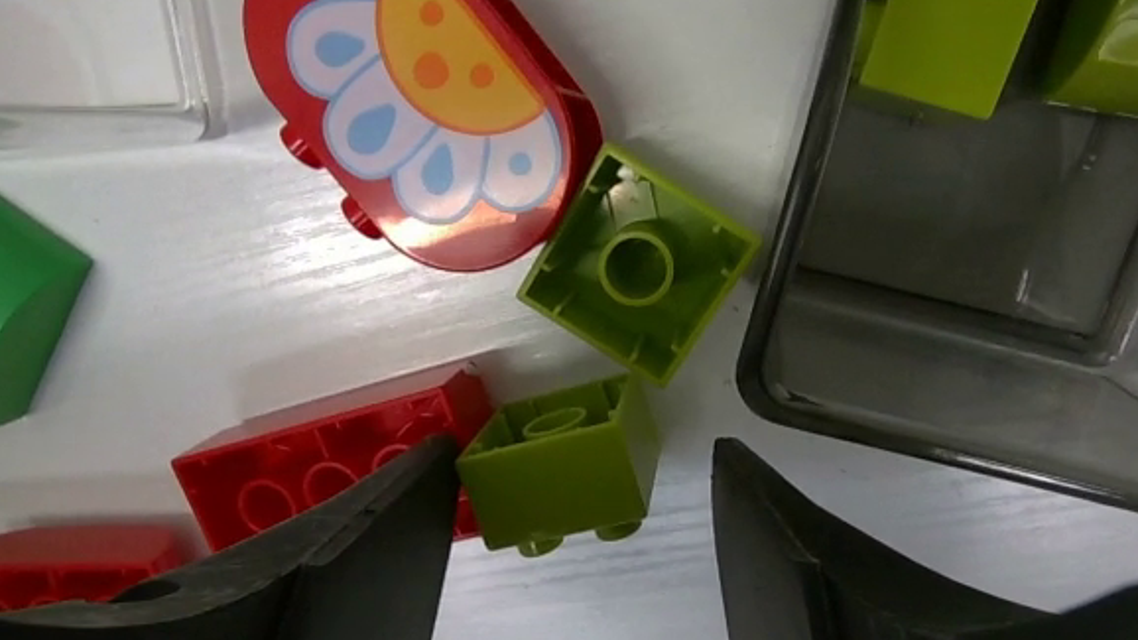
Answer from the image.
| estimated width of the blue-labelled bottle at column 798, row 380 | no blue-labelled bottle in this image |
| the yellow-green brick at column 558, row 463_width | 3.9 cm |
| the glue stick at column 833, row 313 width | not in this picture |
